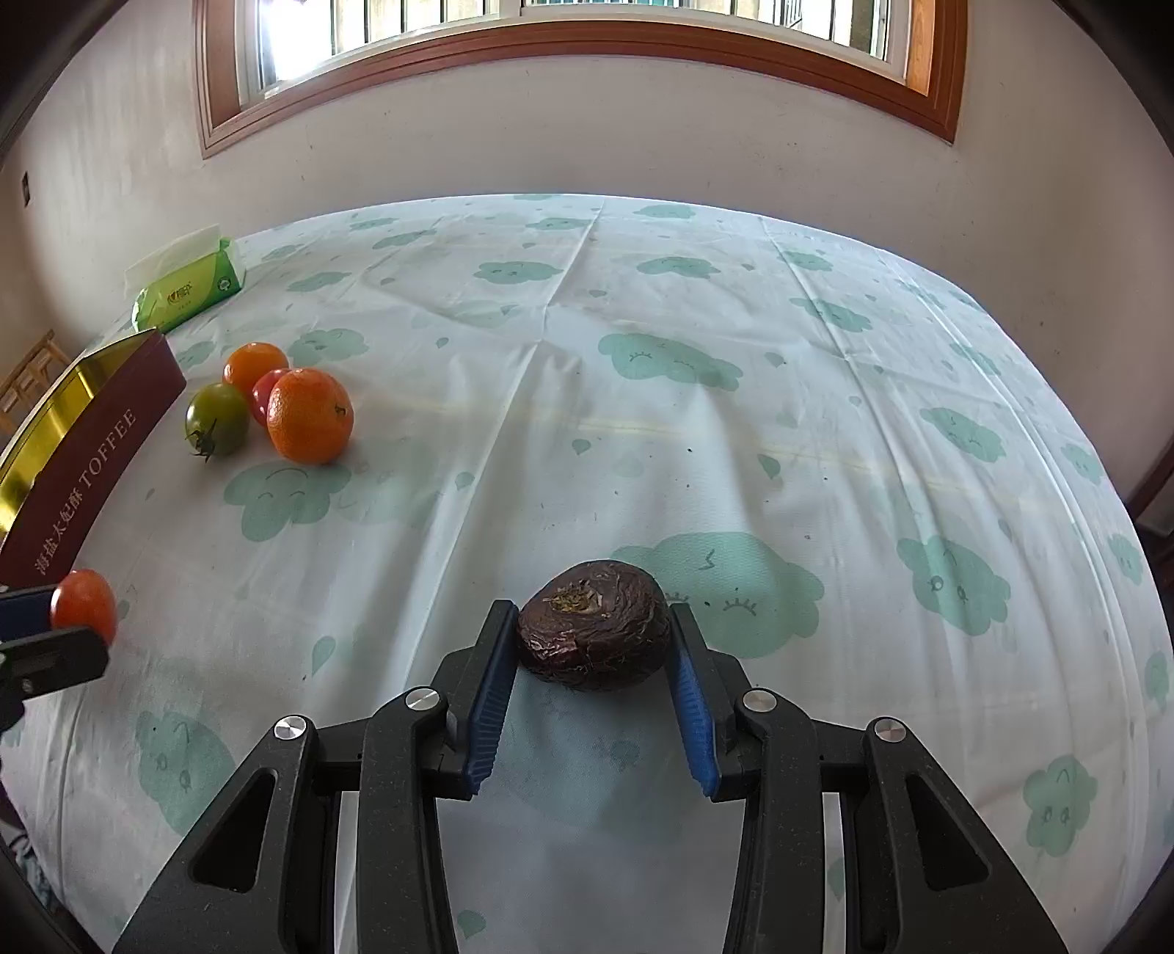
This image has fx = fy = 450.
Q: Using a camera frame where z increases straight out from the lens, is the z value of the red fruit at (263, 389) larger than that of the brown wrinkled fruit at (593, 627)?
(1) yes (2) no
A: (1)
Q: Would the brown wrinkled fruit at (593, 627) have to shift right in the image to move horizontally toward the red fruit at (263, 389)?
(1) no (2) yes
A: (1)
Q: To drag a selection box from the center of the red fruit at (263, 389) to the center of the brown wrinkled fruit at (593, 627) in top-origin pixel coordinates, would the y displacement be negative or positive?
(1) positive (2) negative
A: (1)
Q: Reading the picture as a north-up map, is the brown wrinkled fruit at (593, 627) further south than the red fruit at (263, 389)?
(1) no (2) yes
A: (2)
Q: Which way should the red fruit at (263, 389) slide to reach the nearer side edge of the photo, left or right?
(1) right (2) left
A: (2)
